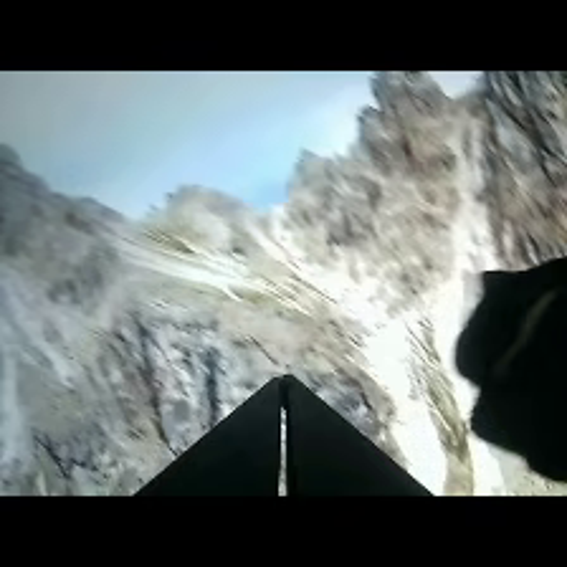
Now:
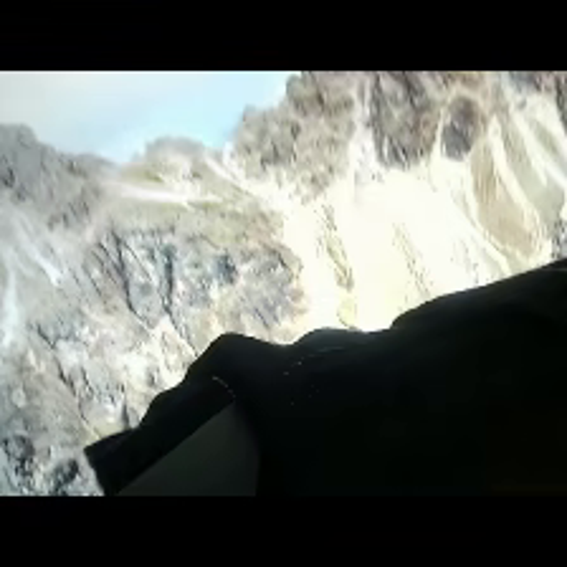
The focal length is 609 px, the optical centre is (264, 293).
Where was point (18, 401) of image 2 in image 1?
out of view
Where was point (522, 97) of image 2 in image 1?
out of view
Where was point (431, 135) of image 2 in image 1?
out of view
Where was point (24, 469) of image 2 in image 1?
out of view
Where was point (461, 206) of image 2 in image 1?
out of view
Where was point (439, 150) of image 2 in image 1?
out of view
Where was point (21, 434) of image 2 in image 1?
out of view
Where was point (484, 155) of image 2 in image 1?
out of view
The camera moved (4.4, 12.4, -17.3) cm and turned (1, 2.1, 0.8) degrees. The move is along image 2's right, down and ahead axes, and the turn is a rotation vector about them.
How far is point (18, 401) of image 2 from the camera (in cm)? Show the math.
In image 1: out of view, so can't triangulate
Estimated depth: about 65.4 cm
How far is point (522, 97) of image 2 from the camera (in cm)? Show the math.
In image 1: out of view, so can't triangulate
Estimated depth: about 57.9 cm
